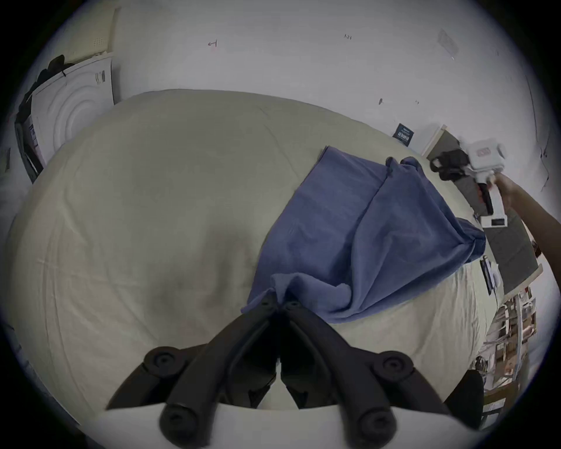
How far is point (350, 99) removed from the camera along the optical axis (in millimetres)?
713

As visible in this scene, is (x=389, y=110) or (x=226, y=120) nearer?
(x=226, y=120)

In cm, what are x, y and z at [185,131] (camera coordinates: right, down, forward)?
(-18.9, -18.6, 26.2)

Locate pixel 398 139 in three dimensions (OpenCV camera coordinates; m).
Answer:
(0.840, -0.617, 0.891)

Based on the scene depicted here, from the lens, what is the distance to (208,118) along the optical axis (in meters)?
0.319

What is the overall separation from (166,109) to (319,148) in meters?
0.475

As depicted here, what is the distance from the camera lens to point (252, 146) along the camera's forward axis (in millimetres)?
268

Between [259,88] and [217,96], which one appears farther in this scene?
[259,88]

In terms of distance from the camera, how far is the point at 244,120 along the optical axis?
34.4 cm

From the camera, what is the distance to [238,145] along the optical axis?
0.856 ft

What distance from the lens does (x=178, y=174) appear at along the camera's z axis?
0.623ft

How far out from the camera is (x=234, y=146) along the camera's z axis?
0.255 m

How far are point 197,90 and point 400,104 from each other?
1.185 metres

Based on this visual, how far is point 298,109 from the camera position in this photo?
544 mm

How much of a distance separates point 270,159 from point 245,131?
0.112m

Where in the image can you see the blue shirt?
[358, 231]

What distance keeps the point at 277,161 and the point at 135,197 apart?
0.214 m

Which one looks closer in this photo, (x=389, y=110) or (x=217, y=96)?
(x=217, y=96)
